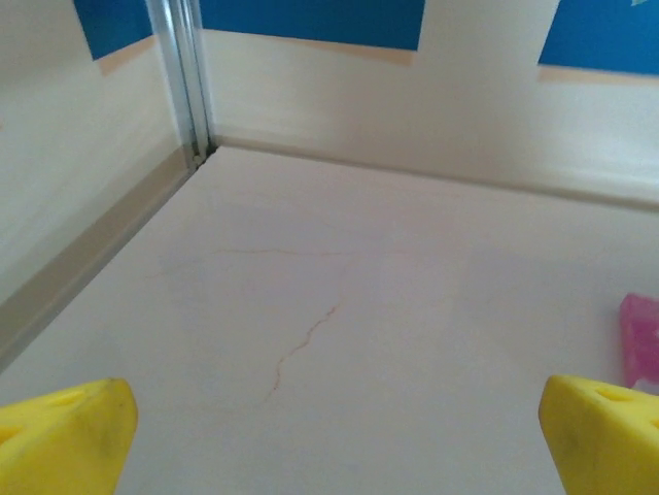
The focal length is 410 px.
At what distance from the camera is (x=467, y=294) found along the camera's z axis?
1.133 feet

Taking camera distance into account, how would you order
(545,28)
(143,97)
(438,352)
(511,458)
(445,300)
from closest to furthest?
1. (511,458)
2. (438,352)
3. (445,300)
4. (545,28)
5. (143,97)

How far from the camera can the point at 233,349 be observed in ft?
0.972

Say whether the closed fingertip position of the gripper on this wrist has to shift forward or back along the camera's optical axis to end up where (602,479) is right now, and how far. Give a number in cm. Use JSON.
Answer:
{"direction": "back", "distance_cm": 2.0}

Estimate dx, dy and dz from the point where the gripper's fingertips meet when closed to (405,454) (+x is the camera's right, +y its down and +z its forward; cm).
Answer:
(4.4, 9.0, 15.0)

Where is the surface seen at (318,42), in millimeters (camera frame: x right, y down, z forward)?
(-13, -229, 453)

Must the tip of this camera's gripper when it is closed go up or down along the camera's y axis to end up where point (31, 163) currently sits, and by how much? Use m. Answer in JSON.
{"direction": "up", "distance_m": 0.104}

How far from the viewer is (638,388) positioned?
0.264m

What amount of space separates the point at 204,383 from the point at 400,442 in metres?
0.134

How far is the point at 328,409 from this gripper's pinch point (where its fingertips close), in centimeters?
18.4

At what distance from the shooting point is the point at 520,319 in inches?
12.86

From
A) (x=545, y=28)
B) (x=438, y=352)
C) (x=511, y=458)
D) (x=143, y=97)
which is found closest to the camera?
(x=511, y=458)

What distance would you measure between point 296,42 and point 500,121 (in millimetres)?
249

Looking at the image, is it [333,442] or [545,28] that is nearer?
[333,442]

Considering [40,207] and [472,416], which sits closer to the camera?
[472,416]

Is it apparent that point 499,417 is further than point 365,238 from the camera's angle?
No

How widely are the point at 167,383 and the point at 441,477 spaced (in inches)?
7.28

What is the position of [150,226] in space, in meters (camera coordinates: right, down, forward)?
(-0.178, -0.020, 0.400)

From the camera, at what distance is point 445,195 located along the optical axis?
46.0cm

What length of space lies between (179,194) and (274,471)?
0.312 meters

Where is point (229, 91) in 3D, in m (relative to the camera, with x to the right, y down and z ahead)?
(-0.129, -0.199, 0.515)

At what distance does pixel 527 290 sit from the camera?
1.152ft

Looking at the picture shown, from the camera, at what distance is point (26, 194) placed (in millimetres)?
334

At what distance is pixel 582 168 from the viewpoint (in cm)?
46.7

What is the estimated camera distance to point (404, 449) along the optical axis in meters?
0.246

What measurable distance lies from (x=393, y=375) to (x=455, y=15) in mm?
354
